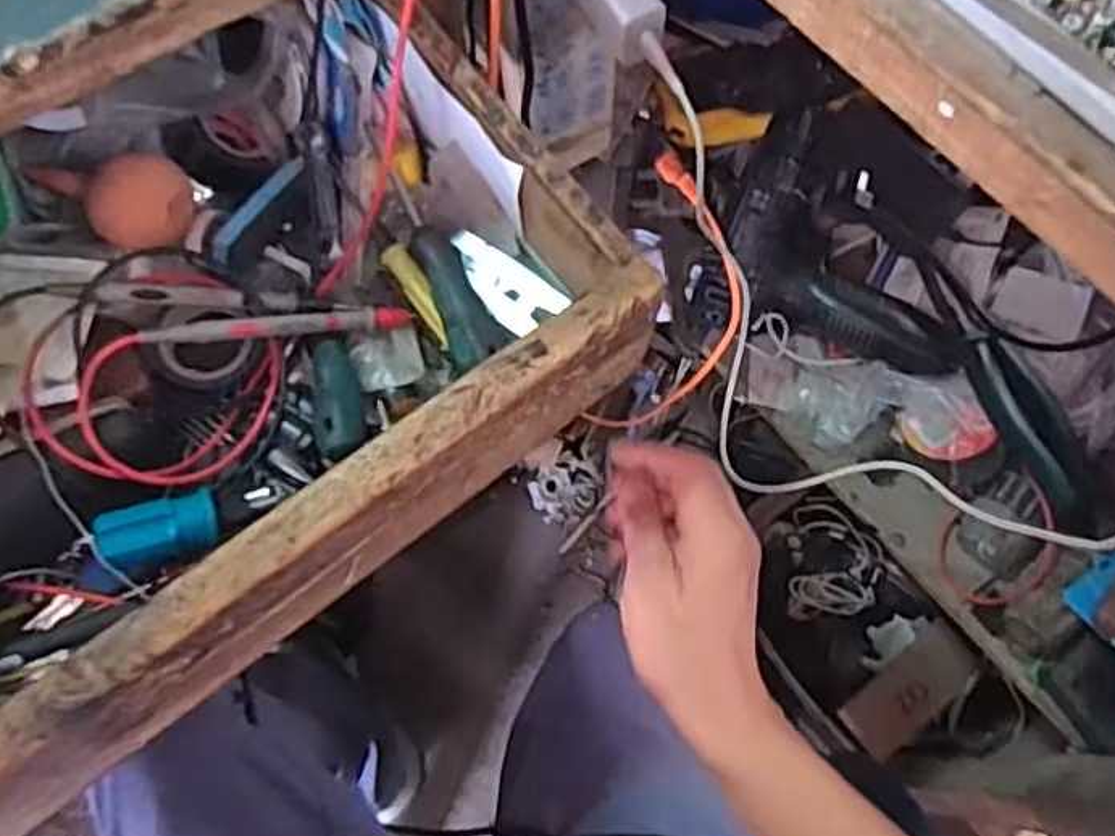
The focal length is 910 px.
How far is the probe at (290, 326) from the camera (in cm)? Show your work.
Opposite edges: (135, 338), (408, 314)
Physical size ≈ 13.5 cm
Size in the image = √((408 − 135)² + (338 − 314)²) = 274 px
Distance = focal length × physical size ÷ size in the image = 910 × 13.5 ÷ 274 = 44.8 cm
